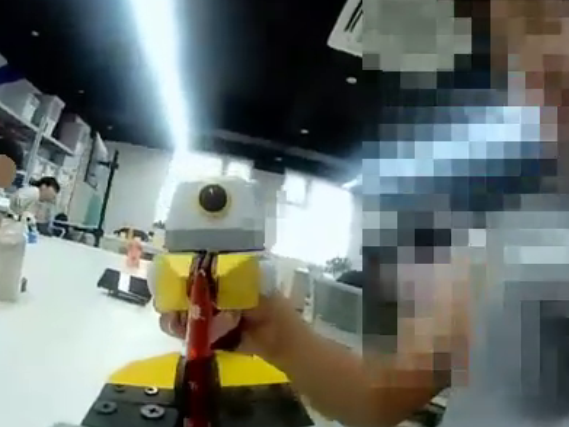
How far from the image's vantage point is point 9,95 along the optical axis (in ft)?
7.707

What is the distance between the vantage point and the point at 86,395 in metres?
0.264

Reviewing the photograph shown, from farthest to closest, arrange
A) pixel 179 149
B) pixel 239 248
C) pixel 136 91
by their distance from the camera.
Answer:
pixel 179 149 → pixel 136 91 → pixel 239 248

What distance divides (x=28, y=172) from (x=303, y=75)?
11.042 feet

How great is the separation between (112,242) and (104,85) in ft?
7.011

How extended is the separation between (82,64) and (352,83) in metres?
3.120

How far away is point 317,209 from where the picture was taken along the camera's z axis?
17.323 ft

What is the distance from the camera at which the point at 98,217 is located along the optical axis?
207.9cm

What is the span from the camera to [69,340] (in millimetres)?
388

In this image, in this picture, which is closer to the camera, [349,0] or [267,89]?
[349,0]

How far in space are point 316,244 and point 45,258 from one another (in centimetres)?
447.5

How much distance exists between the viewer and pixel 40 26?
6.233ft

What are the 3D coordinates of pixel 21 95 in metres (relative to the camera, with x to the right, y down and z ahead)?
(-2.926, -1.422, 2.372)

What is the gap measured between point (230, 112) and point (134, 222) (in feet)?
7.961

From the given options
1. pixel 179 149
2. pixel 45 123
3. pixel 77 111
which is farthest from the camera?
pixel 179 149

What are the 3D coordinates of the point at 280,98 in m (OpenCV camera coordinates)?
(-0.006, -1.375, 3.542)

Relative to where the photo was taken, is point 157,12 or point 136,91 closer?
point 157,12

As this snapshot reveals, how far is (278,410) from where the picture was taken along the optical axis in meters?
0.070

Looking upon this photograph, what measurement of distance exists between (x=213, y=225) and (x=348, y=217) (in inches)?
206.02

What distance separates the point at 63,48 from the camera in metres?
2.374

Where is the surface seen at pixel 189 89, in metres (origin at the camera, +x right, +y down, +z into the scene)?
(-1.105, -1.538, 3.446)

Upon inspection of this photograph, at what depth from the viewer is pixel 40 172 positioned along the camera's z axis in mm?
3062

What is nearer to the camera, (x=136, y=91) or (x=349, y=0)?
(x=349, y=0)
